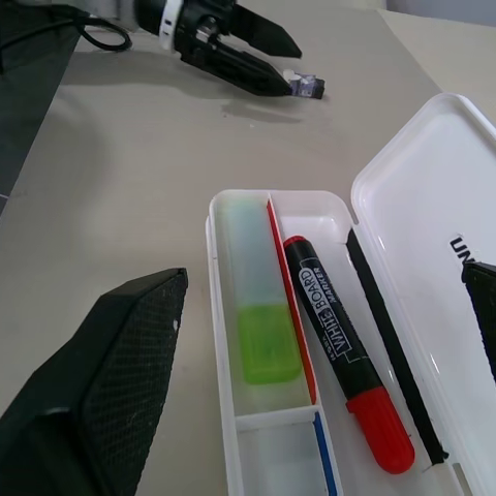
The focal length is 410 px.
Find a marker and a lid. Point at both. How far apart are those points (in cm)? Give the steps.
Marker: at (369, 403), depth: about 16.7 cm
Lid: at (447, 196), depth: about 19.3 cm
Gap in the image plane: about 9.8 cm
Depth gap = 19.3 - 16.7 = 2.6 cm
Distance = sqrt(gap in the image plane^2 + depth gap^2) = sqrt(9.8^2 + 2.6^2) = 10.1 cm
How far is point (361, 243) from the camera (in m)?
0.22
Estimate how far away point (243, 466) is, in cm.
15.2
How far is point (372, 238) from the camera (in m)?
0.23
